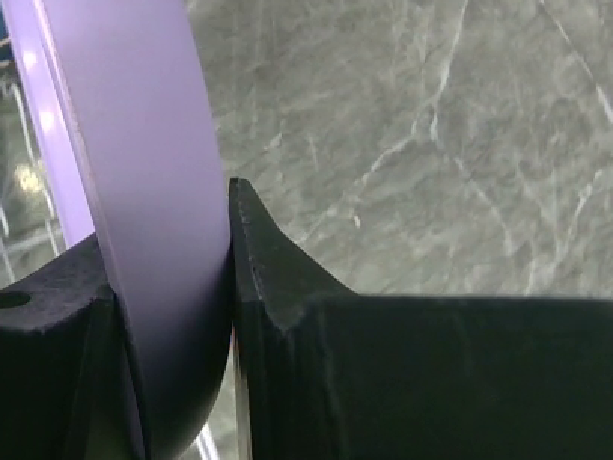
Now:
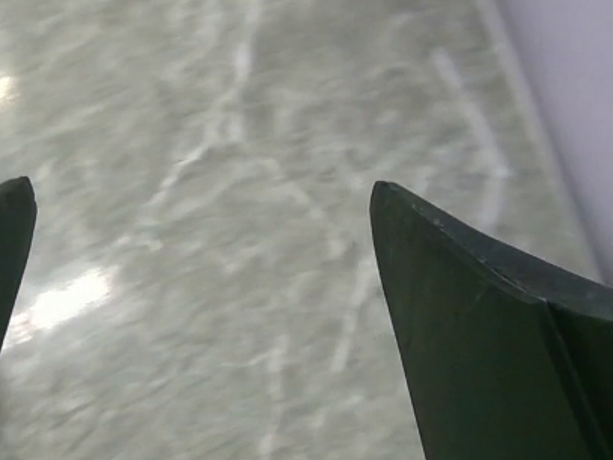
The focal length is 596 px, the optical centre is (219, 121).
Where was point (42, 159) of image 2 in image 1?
[275, 131]
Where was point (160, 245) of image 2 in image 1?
[361, 221]
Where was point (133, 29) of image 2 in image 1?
[361, 36]
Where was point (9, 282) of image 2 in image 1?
on the gripper
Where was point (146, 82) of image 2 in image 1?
[367, 79]
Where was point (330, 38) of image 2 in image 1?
[514, 66]
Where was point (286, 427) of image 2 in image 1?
hidden
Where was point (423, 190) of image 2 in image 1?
[585, 206]
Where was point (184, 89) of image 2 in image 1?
[396, 90]
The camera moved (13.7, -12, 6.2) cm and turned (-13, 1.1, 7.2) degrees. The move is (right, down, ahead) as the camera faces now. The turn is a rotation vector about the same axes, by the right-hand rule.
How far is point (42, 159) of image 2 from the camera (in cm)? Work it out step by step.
Same point in image 1: (275, 131)
Lens distortion: small
Corrected for the turn = (275, 131) rotated by (13, -1.1, -7.2) degrees = (257, -12)
Parallax in x = 257 − 42 = 215 px
Pixels from centre = 257 − 219 = 38 px
Depth = (focal length × move right − pixels from centre × move ahead) ÷ parallax = (596 × 13.7 − 38 × 6.2) ÷ 215 = (8165.2 − 235.6) ÷ 215 = 7929.6 ÷ 215 = 36.9 cm
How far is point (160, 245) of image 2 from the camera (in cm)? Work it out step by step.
Same point in image 1: (361, 221)
Lens distortion: small
Corrected for the turn = (361, 221) rotated by (13, -1.1, -7.2) degrees = (351, 67)
Parallax in x = 351 − 160 = 191 px
Pixels from centre = 351 − 219 = 132 px
Depth = (focal length × move right − pixels from centre × move ahead) ÷ parallax = (596 × 13.7 − 132 × 6.2) ÷ 191 = (8165.2 − 818.4) ÷ 191 = 7346.8 ÷ 191 = 38.5 cm
